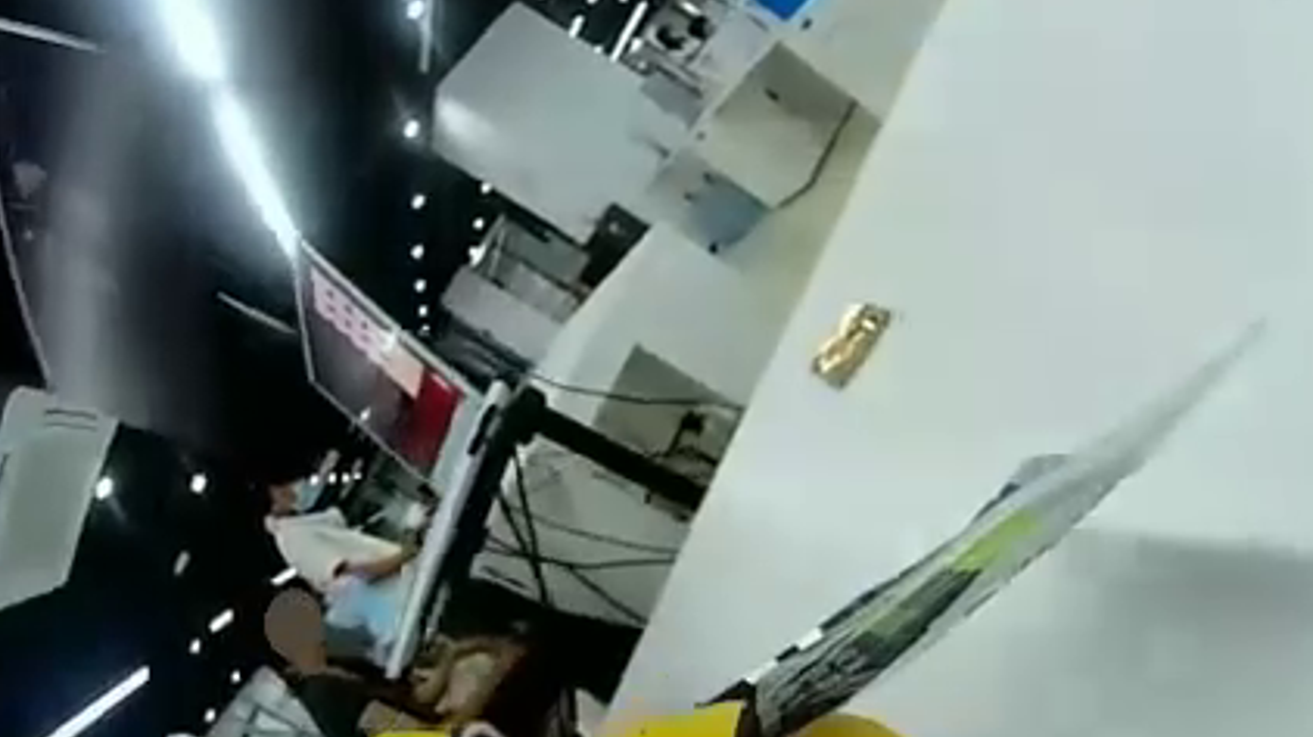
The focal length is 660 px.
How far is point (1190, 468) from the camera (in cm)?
18.4
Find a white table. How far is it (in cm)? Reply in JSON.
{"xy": [1218, 710], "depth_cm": 13.5}
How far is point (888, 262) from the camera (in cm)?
46.7
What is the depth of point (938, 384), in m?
0.339
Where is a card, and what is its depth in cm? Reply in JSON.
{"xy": [847, 340], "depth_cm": 45.6}
